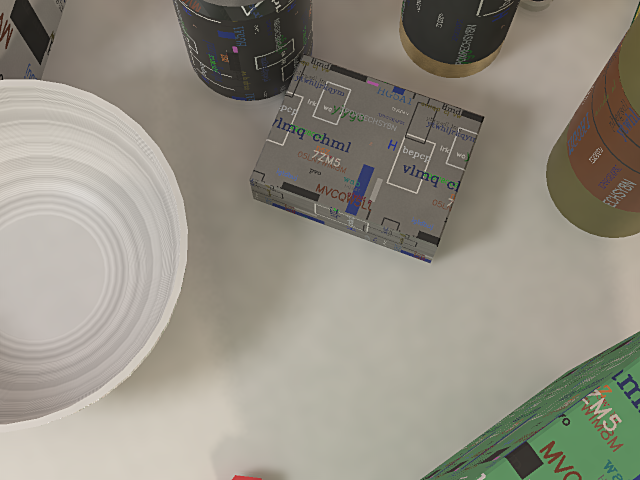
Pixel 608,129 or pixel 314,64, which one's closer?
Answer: pixel 608,129
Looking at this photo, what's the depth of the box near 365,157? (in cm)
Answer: 42.5
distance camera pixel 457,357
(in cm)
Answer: 42.9
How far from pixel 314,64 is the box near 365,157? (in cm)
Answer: 5.1
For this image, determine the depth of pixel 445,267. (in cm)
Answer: 44.1
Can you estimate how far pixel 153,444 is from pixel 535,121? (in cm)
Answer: 23.6
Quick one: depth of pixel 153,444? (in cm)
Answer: 41.9
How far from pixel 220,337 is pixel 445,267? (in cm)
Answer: 10.9
